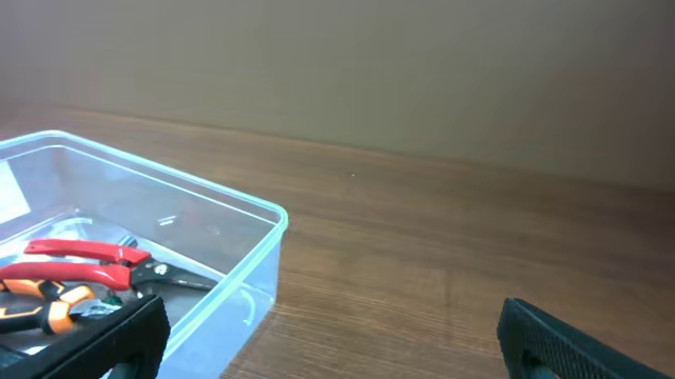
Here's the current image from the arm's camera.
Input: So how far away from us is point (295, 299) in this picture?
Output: 0.322 m.
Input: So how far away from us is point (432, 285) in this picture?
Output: 0.350 m.
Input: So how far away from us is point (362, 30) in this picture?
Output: 0.540 m.
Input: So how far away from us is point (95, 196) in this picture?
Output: 0.383 m.
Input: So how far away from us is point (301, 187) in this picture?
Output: 0.499 m.
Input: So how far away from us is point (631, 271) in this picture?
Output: 0.395 m.
